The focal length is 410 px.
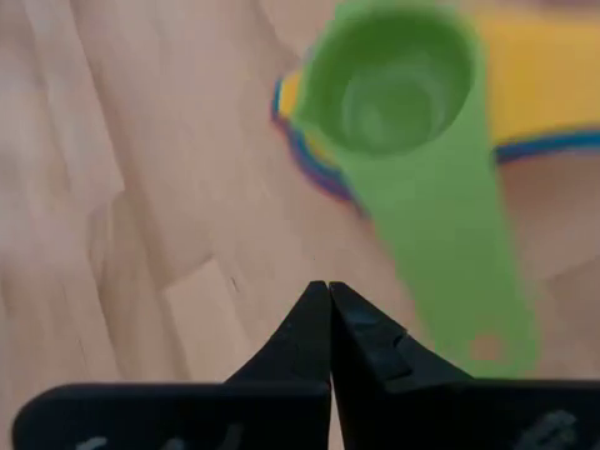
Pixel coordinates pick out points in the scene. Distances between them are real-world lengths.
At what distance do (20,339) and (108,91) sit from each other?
0.19 metres

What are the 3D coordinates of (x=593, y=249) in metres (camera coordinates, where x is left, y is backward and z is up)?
(-0.118, -0.164, -0.010)

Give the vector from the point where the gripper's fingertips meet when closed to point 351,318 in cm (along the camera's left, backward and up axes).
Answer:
(-0.2, 2.8, 0.1)

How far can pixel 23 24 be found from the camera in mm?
359

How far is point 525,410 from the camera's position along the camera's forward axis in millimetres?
35

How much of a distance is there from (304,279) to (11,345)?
23.5 cm

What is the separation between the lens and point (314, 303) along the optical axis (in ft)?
0.29

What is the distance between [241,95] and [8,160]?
226 mm

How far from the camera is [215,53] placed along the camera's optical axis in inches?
10.30

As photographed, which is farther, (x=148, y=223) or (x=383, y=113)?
(x=148, y=223)

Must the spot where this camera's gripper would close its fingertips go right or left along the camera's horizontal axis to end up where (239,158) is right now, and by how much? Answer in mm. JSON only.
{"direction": "left", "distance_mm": 44}

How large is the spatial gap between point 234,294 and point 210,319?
0.02m

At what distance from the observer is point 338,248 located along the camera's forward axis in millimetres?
206

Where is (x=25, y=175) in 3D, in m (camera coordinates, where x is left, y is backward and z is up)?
(0.221, -0.318, 0.040)

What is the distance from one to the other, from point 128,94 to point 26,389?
21.9cm

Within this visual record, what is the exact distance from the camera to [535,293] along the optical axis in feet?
0.56

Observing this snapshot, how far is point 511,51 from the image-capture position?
12.8 centimetres

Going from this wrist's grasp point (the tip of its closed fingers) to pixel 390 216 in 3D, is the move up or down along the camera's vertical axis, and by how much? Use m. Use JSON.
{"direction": "up", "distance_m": 0.022}

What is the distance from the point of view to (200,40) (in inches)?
10.58

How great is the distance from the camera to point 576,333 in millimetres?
161

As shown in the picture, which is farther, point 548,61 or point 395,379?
point 548,61

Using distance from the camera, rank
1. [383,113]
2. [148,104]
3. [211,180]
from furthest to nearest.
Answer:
[148,104] > [211,180] > [383,113]

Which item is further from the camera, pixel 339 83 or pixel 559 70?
pixel 339 83

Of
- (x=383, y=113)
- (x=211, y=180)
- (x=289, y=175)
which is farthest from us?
(x=211, y=180)

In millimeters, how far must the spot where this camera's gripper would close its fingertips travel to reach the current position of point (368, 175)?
47

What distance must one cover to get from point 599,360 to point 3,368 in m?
0.36

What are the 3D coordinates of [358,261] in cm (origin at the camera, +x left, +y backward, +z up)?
(-2.9, -20.0, -1.8)
